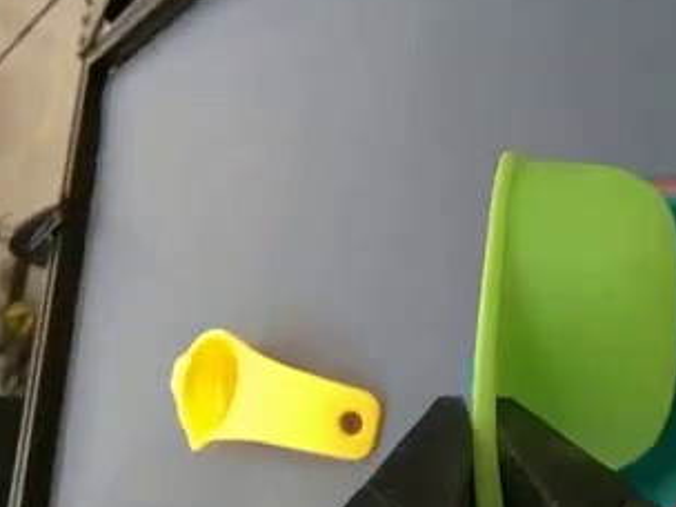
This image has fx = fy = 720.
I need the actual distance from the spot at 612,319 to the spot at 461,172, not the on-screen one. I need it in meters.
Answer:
Around 0.184 m.
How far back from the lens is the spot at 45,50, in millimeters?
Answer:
Somewhere near 4117 mm.
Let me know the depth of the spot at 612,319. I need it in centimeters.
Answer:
Its depth is about 11.9 cm.
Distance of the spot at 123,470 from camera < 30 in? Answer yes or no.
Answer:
Yes
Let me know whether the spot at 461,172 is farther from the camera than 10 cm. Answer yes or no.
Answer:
Yes
